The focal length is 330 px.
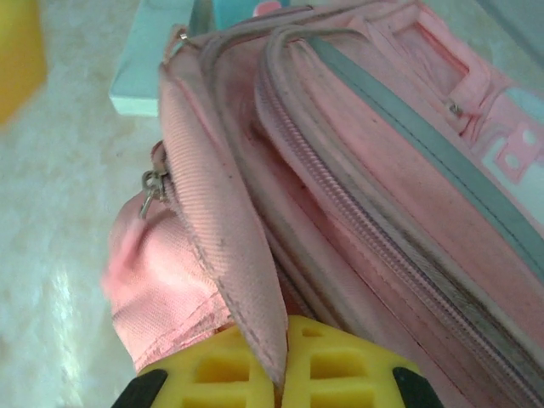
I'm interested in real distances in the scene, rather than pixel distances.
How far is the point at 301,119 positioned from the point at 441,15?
46.5cm

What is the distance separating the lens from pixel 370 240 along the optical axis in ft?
0.35

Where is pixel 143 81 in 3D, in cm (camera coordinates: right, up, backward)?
(-13.5, 12.7, -34.2)

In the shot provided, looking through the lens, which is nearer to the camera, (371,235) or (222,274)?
(222,274)

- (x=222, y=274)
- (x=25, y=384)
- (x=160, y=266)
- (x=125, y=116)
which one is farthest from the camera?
(x=125, y=116)

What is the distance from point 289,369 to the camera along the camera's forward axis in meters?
0.06

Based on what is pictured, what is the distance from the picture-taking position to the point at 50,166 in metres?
0.32

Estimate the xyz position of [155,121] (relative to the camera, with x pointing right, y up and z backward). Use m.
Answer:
(-0.123, 0.086, -0.345)

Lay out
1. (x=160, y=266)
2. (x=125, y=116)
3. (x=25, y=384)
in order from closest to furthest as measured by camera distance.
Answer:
(x=160, y=266), (x=25, y=384), (x=125, y=116)

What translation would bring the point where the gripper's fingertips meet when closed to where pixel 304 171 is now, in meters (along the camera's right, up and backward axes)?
(0.009, 0.047, -0.017)

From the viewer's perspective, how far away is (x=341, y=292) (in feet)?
0.31

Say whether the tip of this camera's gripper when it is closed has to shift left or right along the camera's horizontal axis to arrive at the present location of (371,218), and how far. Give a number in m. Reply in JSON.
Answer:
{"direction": "right", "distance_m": 0.031}

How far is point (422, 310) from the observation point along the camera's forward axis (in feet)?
0.34

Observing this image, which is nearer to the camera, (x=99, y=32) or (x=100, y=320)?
(x=100, y=320)

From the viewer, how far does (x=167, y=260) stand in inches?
4.03

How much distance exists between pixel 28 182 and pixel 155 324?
288mm

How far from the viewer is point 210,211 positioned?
8.1cm

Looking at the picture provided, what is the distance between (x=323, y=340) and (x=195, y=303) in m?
0.04

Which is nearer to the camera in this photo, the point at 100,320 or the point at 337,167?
the point at 337,167

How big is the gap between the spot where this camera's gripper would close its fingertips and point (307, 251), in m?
0.02

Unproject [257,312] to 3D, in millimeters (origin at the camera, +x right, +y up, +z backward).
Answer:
(-4, -23, -71)

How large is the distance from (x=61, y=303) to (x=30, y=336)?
0.03 metres

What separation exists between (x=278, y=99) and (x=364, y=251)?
0.06 metres

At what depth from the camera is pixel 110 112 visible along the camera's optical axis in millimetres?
348

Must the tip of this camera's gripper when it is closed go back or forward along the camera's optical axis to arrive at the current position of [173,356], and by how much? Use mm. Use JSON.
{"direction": "back", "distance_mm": 25}

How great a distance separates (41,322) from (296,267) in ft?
0.84

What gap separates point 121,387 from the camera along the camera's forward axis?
0.24 meters
